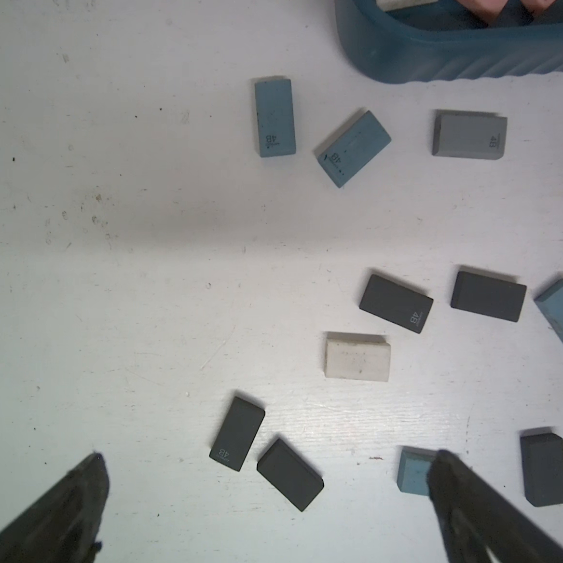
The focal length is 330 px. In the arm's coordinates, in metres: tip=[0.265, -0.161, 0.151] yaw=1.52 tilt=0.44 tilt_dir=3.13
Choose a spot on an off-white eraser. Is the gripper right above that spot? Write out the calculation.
Off-white eraser: at (357, 360)
Where the gripper would land: (273, 353)
Offset right in the picture: about 0.059 m
Offset up in the picture: about -0.002 m
Picture right, in the arm's axes = (cos(yaw), sin(yaw)) = (cos(1.52), sin(1.52)) = (0.051, 0.999)
Picture up, in the arm's axes = (-sin(yaw), cos(yaw)) = (-0.999, 0.051)
Move = offset right * picture right + offset up * picture up = 0.059 * (0.051, 0.999) + (-0.002) * (-0.999, 0.051) = (0.005, 0.059) m
New position = tip + move = (0.265, -0.161) + (0.005, 0.059) = (0.270, -0.102) m
Length of the move = sqrt(0.005^2 + 0.059^2) = 0.059 m
Lined up (within 0.02 m)? 0.059 >= 0.02, so no
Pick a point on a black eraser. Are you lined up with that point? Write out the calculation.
Black eraser: at (282, 467)
Where the gripper would land: (273, 353)
Offset right in the picture: about 0.007 m
Offset up in the picture: about -0.076 m
Picture right, in the arm's axes = (cos(yaw), sin(yaw)) = (cos(1.52), sin(1.52)) = (0.051, 0.999)
Picture up, in the arm's axes = (-sin(yaw), cos(yaw)) = (-0.999, 0.051)
Move = offset right * picture right + offset up * picture up = 0.007 * (0.051, 0.999) + (-0.076) * (-0.999, 0.051) = (0.076, 0.003) m
New position = tip + move = (0.265, -0.161) + (0.076, 0.003) = (0.341, -0.158) m
Length of the move = sqrt(0.076^2 + 0.003^2) = 0.076 m
Lined up (within 0.02 m)? 0.076 >= 0.02, so no
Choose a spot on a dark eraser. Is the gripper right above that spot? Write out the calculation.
Dark eraser: at (402, 306)
Where the gripper would land: (273, 353)
Offset right in the picture: about 0.089 m
Offset up in the picture: about 0.033 m
Picture right, in the arm's axes = (cos(yaw), sin(yaw)) = (cos(1.52), sin(1.52)) = (0.051, 0.999)
Picture up, in the arm's axes = (-sin(yaw), cos(yaw)) = (-0.999, 0.051)
Move = offset right * picture right + offset up * picture up = 0.089 * (0.051, 0.999) + 0.033 * (-0.999, 0.051) = (-0.028, 0.091) m
New position = tip + move = (0.265, -0.161) + (-0.028, 0.091) = (0.237, -0.070) m
Length of the move = sqrt((-0.028)^2 + 0.091^2) = 0.095 m
Lined up (within 0.02 m)? 0.095 >= 0.02, so no
